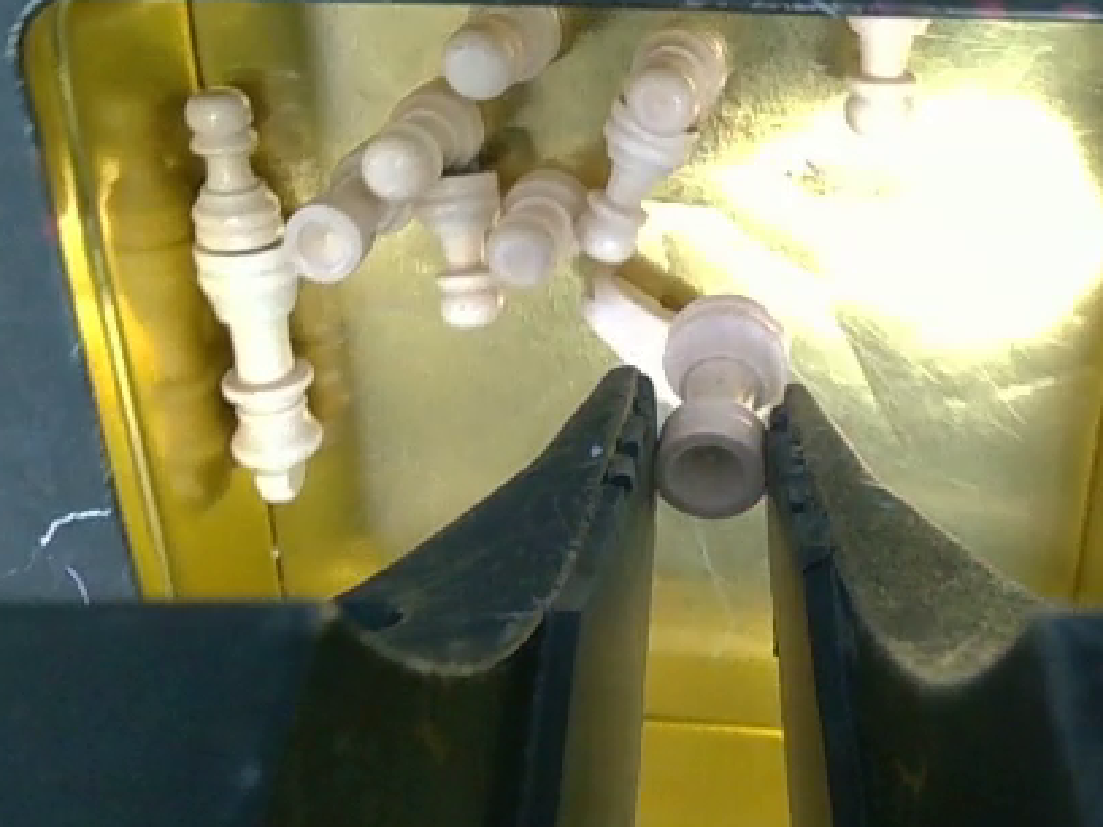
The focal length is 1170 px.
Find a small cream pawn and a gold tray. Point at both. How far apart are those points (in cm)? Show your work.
Small cream pawn: pixel (458, 209), depth ≈ 20.0 cm
Gold tray: pixel (982, 252), depth ≈ 21.2 cm
Gap across the image ≈ 9.3 cm
Depth gap = 21.2 − 20.0 = 1.2 cm
Straight-line distance = √(gap across the image² + depth gap²) = √(9.3² + 1.2²) = 9.4 cm
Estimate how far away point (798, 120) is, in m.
0.21
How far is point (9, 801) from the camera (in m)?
0.03
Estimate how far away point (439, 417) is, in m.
0.23
